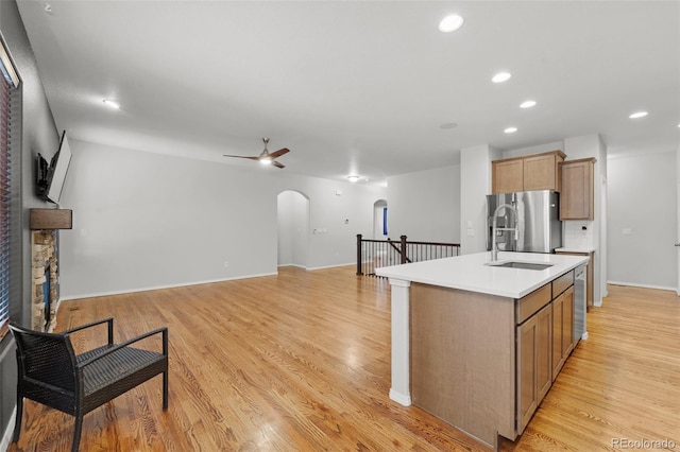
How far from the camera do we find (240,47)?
233cm

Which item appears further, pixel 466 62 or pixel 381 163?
pixel 381 163

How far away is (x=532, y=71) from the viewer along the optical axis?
8.93 ft

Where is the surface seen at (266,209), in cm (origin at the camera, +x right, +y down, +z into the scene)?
(-183, -41, 750)

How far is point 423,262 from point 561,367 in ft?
4.64

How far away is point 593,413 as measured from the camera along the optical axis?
203cm

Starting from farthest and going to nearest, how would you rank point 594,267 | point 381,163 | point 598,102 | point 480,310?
point 381,163, point 594,267, point 598,102, point 480,310

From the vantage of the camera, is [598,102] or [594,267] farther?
[594,267]

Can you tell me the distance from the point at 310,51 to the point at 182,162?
4.80 m

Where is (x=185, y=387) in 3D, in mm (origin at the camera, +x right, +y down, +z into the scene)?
(-1228, 1287, 2398)

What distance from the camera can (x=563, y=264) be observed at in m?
2.58

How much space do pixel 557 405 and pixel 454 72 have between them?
2.77 meters

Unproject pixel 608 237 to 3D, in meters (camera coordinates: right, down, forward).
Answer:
(5.59, 0.23, 6.29)

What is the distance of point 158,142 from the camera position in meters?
5.08

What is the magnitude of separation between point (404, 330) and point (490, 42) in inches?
88.1

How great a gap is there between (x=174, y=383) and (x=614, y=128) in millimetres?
6211

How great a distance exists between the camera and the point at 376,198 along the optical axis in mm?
10461

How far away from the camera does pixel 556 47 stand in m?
2.34

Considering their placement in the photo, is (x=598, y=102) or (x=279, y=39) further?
(x=598, y=102)

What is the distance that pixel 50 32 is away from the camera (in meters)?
2.18

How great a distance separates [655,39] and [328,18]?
2.46 m

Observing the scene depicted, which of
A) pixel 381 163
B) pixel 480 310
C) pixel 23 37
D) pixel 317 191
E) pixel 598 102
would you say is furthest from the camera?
pixel 317 191

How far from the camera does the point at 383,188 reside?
10.7m
